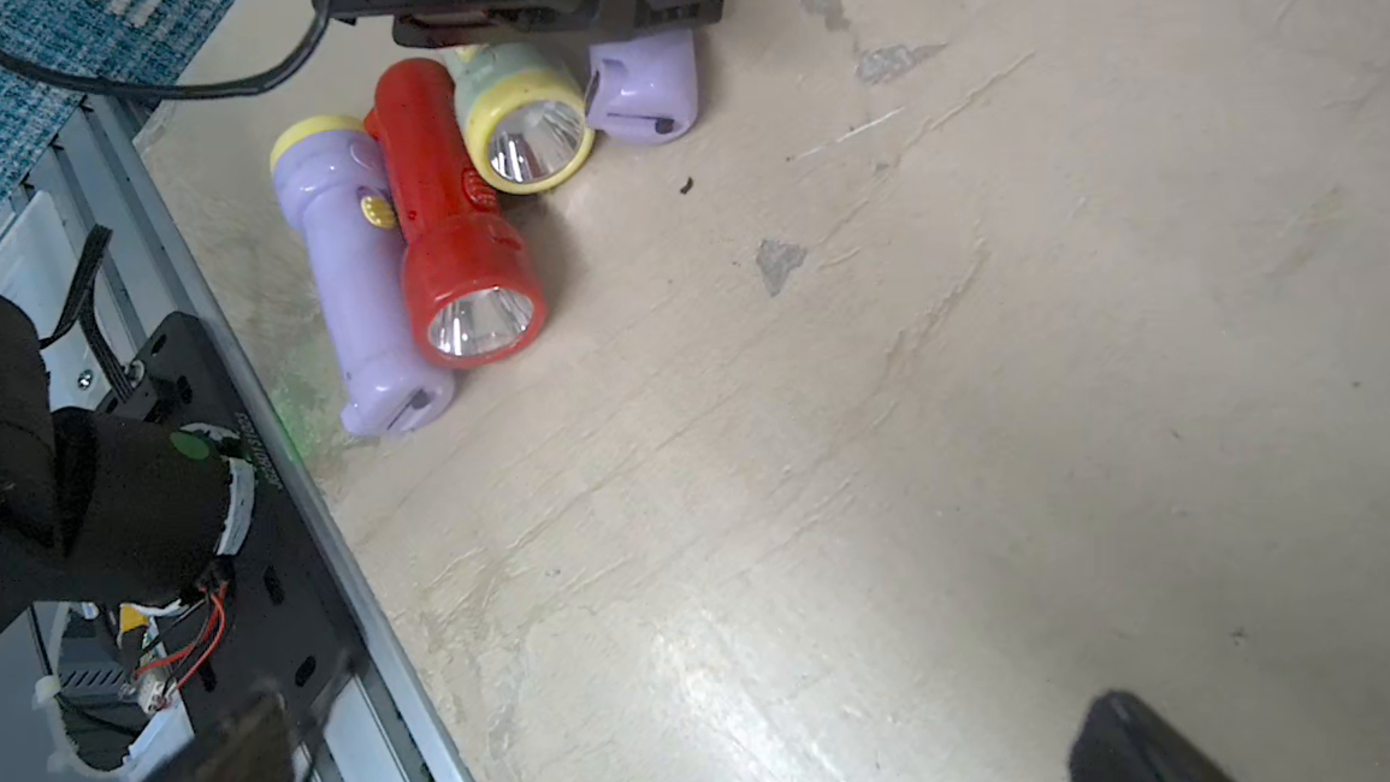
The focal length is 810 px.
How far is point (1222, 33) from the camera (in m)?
0.222
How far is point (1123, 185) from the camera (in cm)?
22.2
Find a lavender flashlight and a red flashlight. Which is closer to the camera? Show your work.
Lavender flashlight: at (327, 159), depth ≈ 32.0 cm
Red flashlight: at (472, 289), depth ≈ 27.0 cm
Compare the depths: 27.0 < 32.0
Answer: red flashlight
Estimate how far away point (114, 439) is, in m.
0.289
